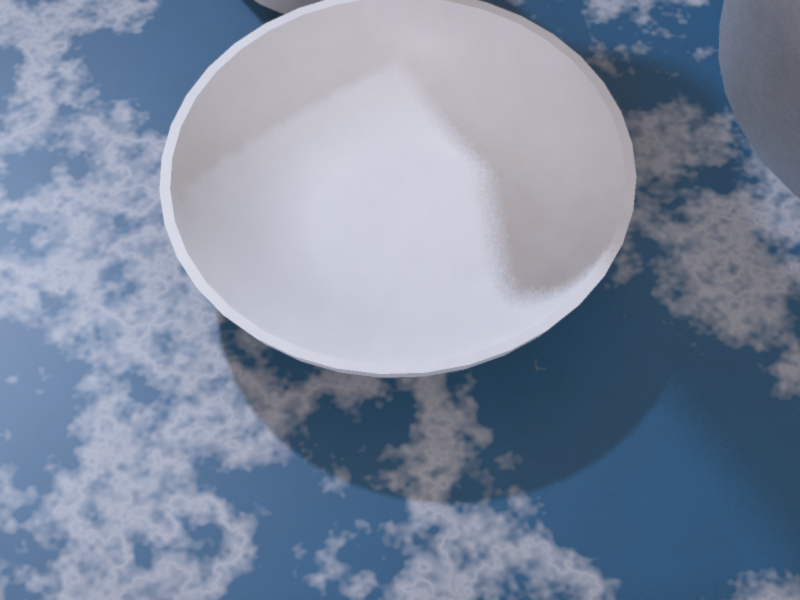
Q: I'd like to know the distance between the point at <189, 525> and the bowl at <397, 184>. Round it.
A: 5 inches
Q: The bowl at <397, 184> — depth? Round it.
A: 19 inches
Q: From where this photo was taken, how far away is the point at <596, 102>? Round it.
A: 19 inches
Q: does the point at <308, 33> exceed 40 inches in distance from the camera
(yes/no)
A: no
